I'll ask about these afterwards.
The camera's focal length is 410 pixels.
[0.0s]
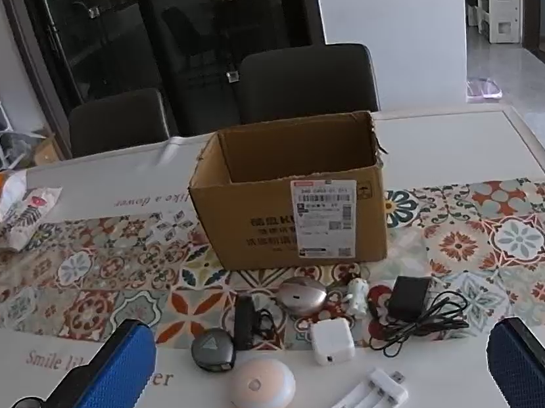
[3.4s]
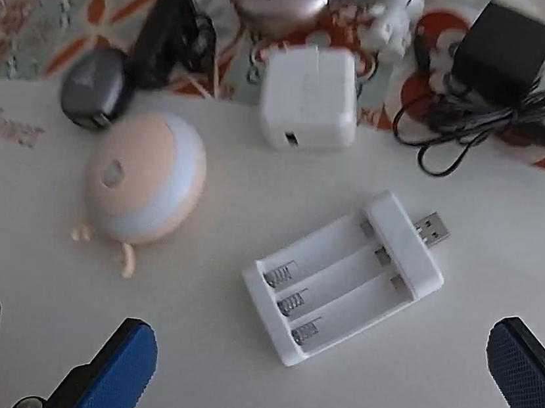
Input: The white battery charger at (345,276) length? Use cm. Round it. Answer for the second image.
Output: Judging from the image, the white battery charger at (345,276) is about 9 centimeters long.
